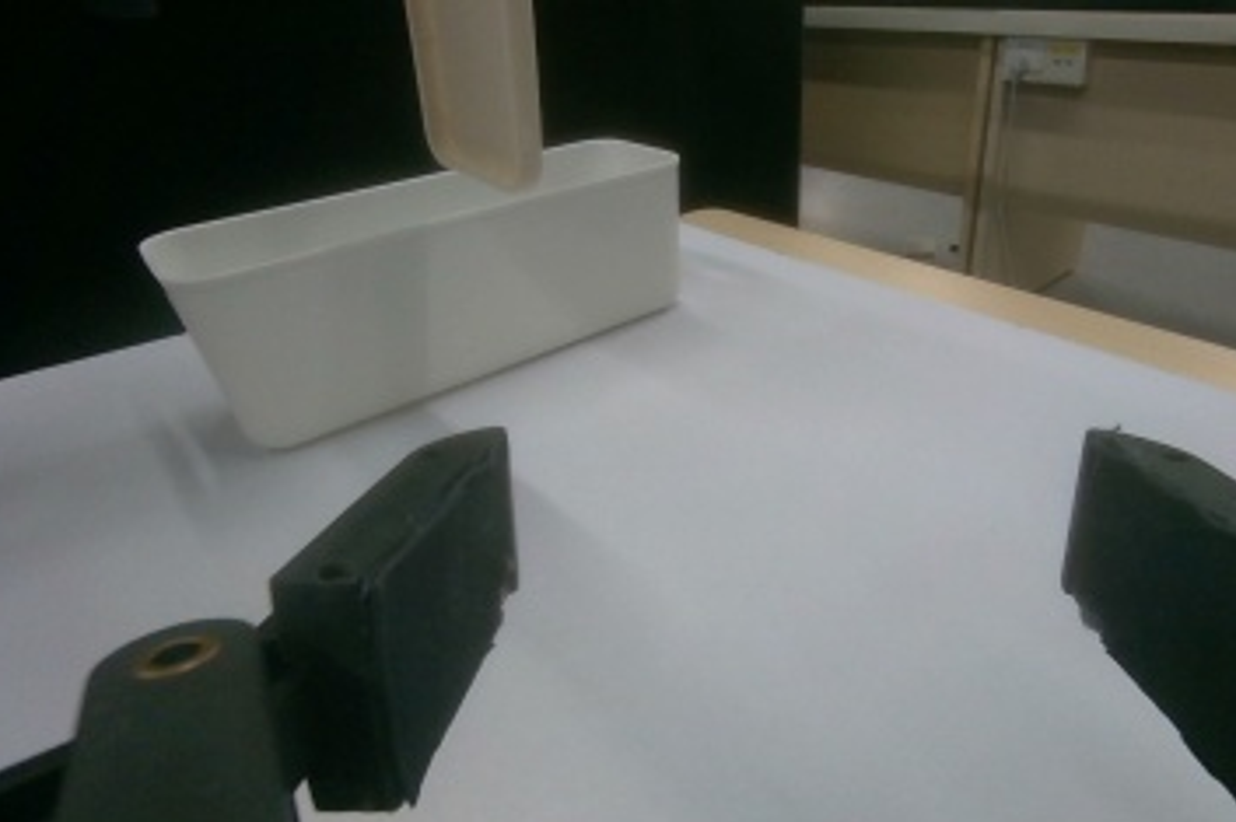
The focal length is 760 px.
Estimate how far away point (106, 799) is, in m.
0.05
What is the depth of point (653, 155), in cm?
47.8
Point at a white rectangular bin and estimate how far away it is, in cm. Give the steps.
Position in the image: (362, 299)
Edges: (198, 345), (677, 242)
Apparent size = √((677 - 198)² + (345 - 242)²) = 490 px
Actual size ≈ 25.6 cm
Distance = focal length · actual size / apparent size = 760 · 25.6 / 490 = 39.7 cm
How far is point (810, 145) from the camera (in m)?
2.05
